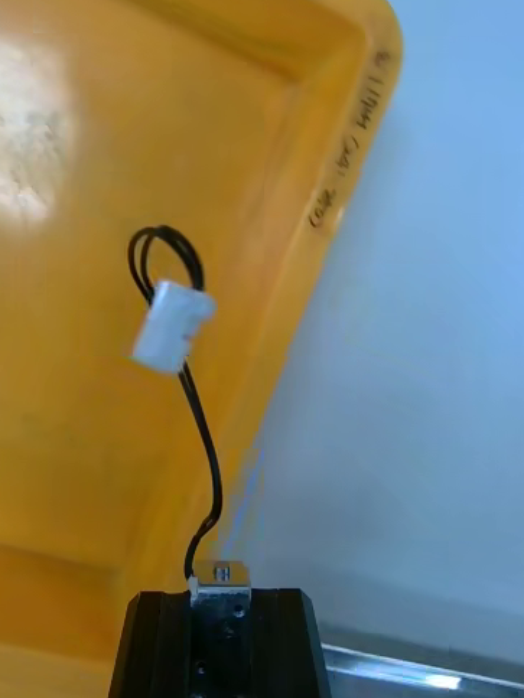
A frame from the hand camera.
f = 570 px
**Could you tell me how far apart pixel x=83, y=348 and pixel x=433, y=437 really are? In centimeters, please. A rough figure will do. Tell me briefly.**
Around 21 cm, point to point.

**From the viewpoint of this shot, is pixel x=166, y=537 under 50 cm away? Return a boolean.**
true

**Which one is more distant from the lens: pixel x=448, y=395 or pixel x=212, y=266? Answer in a sentence.**
Pixel x=448, y=395 lies farther out.

**What's the distance from my viewpoint to pixel x=29, y=367? In centimeters, please. A rough figure will do. Tell me briefly.**
Depth: 27 cm.

**Tell me if pixel x=83, y=348 is beyond 40 cm from the camera. Return a boolean.**
false

**distance camera pixel x=227, y=192
In centimeters, please. A rough figure will do. Answer in a sentence.**
The camera is 28 cm from pixel x=227, y=192.

**What's the depth to pixel x=433, y=437? In centimeters, please. A rough figure will do. Tell me briefly.**
34 cm.

